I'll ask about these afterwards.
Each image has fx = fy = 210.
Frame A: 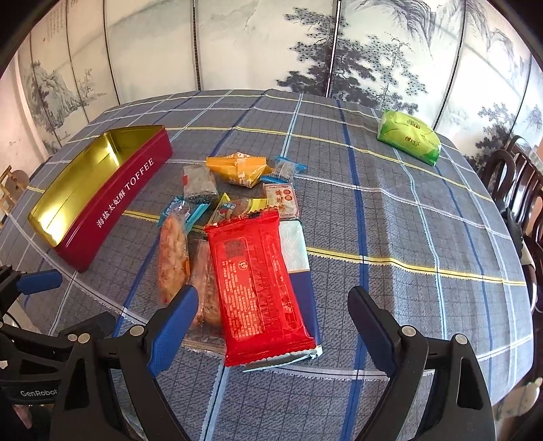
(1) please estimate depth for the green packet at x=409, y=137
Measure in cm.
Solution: 30.3 cm
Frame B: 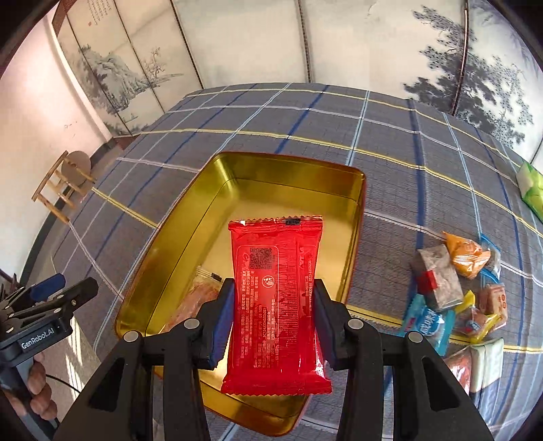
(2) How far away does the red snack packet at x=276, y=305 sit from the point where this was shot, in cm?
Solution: 10.8 cm
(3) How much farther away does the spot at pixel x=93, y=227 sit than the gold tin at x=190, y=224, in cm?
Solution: 6.8 cm
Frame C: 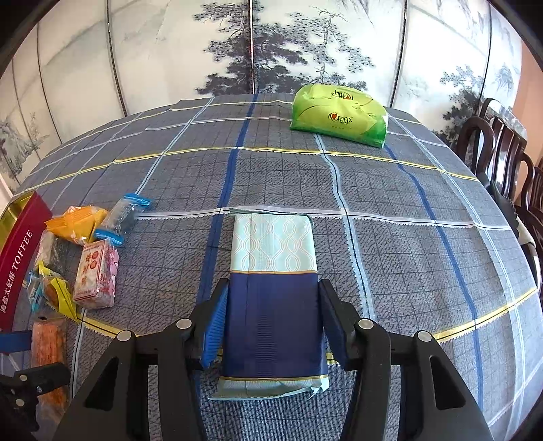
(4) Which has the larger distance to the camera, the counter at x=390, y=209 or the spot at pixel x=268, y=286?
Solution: the counter at x=390, y=209
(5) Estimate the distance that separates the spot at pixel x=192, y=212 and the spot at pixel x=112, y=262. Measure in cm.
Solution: 8.1 cm
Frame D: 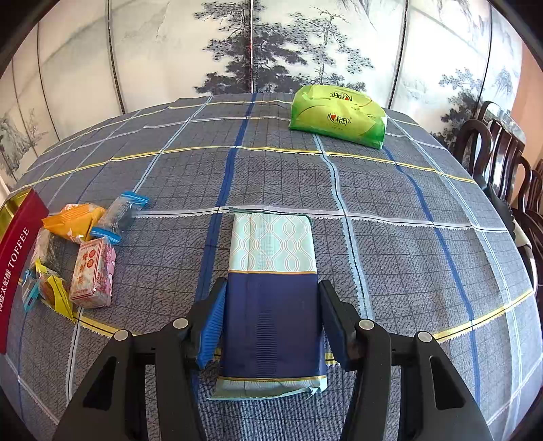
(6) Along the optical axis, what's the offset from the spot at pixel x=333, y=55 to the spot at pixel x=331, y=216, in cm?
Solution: -27.6 cm
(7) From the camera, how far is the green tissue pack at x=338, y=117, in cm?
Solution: 23.3 cm
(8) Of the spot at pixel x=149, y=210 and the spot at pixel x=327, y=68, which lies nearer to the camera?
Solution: the spot at pixel x=149, y=210
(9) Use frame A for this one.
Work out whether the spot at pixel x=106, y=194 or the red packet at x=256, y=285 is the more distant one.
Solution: the spot at pixel x=106, y=194
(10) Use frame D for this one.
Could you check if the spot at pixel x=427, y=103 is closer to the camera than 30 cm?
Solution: no
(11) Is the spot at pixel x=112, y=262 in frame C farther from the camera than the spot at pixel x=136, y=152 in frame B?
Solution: no
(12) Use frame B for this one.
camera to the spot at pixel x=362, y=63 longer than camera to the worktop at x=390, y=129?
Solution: yes
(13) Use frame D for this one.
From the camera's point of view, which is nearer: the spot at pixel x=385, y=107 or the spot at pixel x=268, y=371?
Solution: the spot at pixel x=268, y=371
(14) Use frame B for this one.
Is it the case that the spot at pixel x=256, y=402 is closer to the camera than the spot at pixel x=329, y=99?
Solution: yes
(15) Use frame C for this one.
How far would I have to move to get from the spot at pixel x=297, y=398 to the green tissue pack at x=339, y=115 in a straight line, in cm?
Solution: 28.9 cm
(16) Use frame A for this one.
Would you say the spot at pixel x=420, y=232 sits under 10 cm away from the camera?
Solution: no
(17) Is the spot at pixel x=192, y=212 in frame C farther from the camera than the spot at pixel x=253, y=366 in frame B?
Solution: yes
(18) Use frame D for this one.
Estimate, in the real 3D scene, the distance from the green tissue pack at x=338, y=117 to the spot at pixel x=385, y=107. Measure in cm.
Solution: 56.4 cm
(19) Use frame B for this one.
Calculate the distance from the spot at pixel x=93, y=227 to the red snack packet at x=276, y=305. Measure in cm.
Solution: 39.5 cm
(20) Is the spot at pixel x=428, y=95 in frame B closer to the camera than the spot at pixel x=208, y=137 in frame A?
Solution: no
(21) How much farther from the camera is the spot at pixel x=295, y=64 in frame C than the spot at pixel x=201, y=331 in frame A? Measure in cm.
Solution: 32.5 cm
